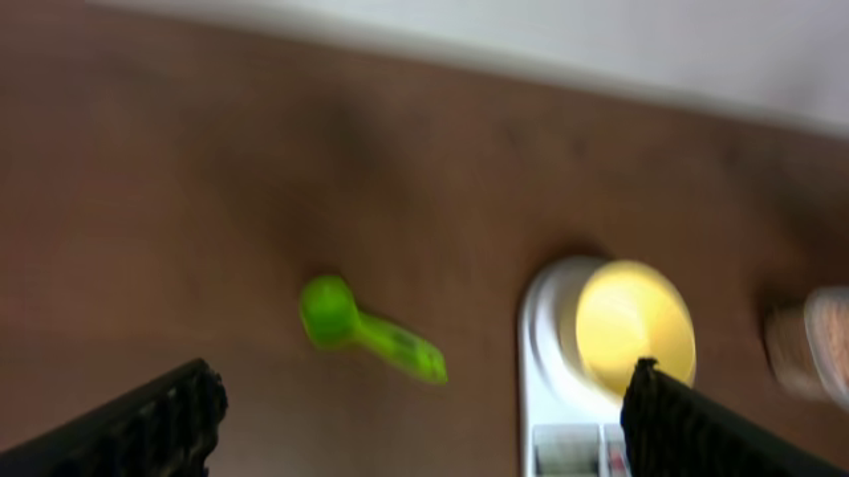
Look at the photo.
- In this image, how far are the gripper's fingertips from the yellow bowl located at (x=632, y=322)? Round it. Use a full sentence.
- The gap between the jaw tips and the yellow bowl located at (x=632, y=322) is about 39 cm.
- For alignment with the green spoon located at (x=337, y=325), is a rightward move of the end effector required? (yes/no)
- No
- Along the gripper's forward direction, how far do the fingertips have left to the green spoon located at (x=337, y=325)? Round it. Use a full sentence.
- The axial distance from the jaws to the green spoon located at (x=337, y=325) is 24 cm.
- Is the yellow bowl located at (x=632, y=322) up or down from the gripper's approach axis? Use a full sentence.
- In the tool frame, pointing straight at the yellow bowl located at (x=632, y=322) requires the gripper to move down.
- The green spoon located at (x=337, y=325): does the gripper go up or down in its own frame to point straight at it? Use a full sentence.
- In the gripper's frame, pointing straight at the green spoon located at (x=337, y=325) requires the gripper to move down.
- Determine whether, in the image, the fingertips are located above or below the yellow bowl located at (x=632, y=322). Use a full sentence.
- In the image, the fingertips are below the yellow bowl located at (x=632, y=322).
